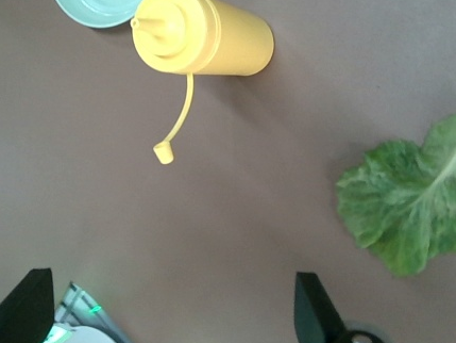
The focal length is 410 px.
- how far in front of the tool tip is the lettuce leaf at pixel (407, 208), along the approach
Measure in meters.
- 0.199 m
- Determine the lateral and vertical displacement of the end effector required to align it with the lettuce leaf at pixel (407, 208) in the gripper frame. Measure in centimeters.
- 19.4 cm right / 3.3 cm down
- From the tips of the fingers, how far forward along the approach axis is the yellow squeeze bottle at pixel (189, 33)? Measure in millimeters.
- 136 mm
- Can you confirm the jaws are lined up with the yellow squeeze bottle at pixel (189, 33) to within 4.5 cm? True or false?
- false
